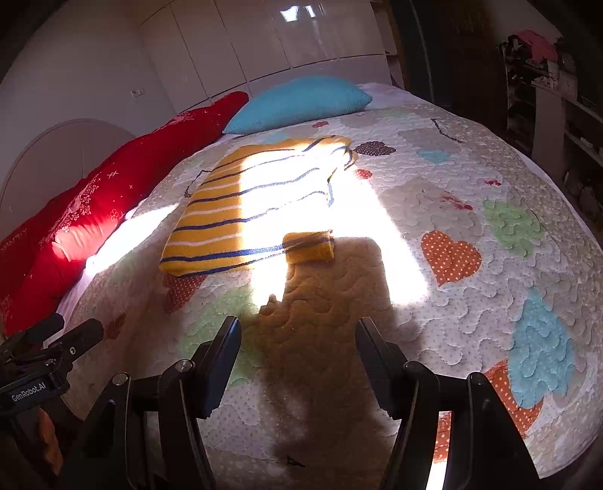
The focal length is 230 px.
What is the depth value of the surface at (213, 273)? Answer in a sentence. The scene depth at the surface at (213, 273) is 9.7 in.
quick q: the surface at (378, 156) farther from cam than the surface at (231, 247)? Yep.
depth of the surface at (348, 95)
Answer in a sentence. Judging by eye, the surface at (348, 95) is 19.3 in from the camera.
For this image, determine the depth of the surface at (448, 156). Answer in a sentence. The depth of the surface at (448, 156) is 10.8 in.
need distance the surface at (436, 201) to the surface at (221, 437)
Answer in a sentence. Between the surface at (436, 201) and the surface at (221, 437), the distance is 12.0 in.
Need to know how much deeper the surface at (436, 201) is than the surface at (221, 437). Answer in a sentence. In this image, the surface at (436, 201) is behind the surface at (221, 437) by roughly 3.7 in.
